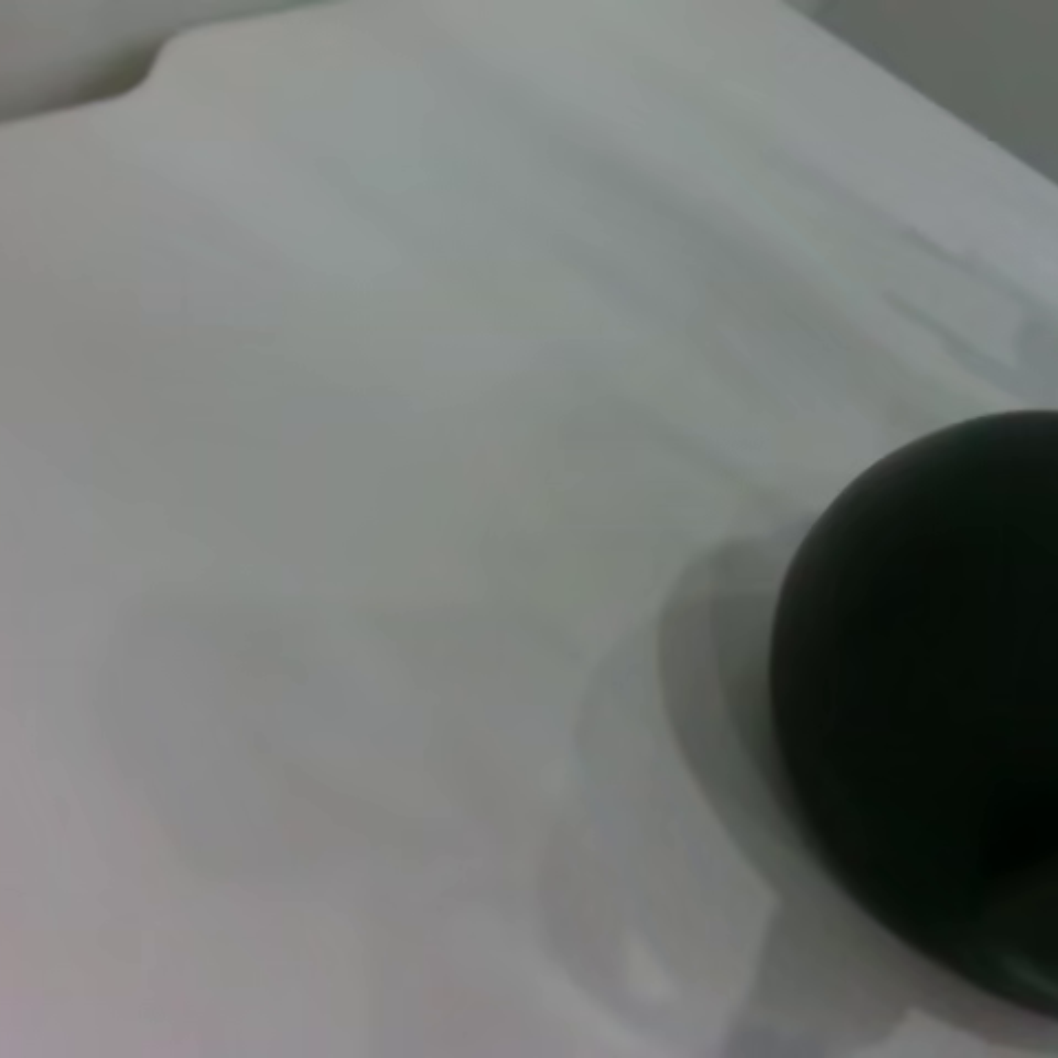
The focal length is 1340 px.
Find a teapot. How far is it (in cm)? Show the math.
Location: (966, 682)
Opposite edges: (948, 428), (948, 966)
Apparent size = 966 - 428 = 538 px
True size ~ 11.0 cm
Distance from the camera = focal length * true size / apparent size = 1340 * 11.0 / 538 = 27.4 cm
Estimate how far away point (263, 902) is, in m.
0.245
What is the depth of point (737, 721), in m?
0.309
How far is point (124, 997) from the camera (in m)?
0.227
